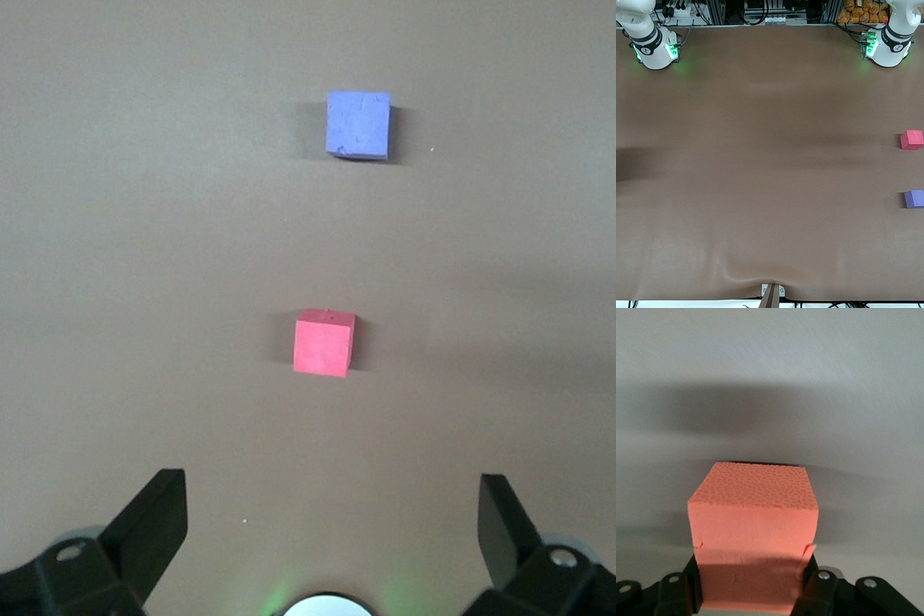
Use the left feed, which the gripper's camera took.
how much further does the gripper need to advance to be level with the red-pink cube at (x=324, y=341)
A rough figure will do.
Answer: 38 cm
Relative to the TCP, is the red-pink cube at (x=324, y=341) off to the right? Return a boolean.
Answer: false
